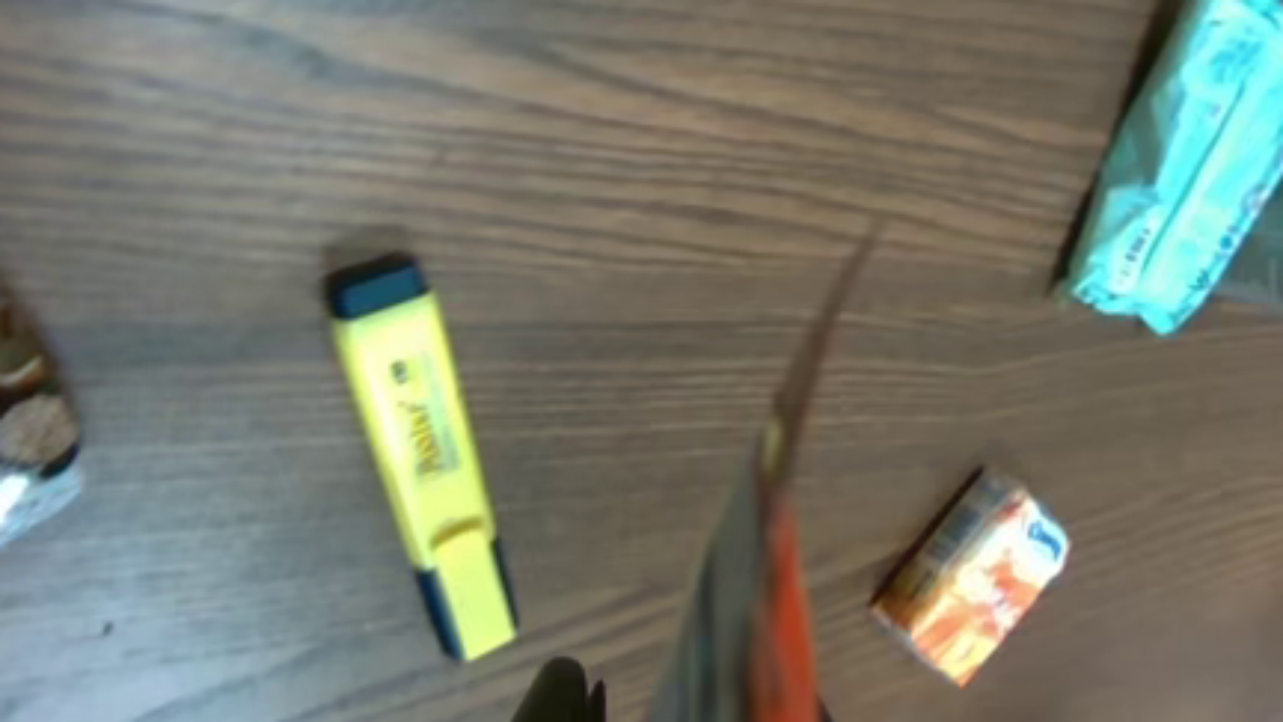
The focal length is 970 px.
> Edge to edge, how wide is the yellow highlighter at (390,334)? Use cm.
2.4 cm wide.
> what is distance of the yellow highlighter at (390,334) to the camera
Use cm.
Estimated at 23.0 cm.
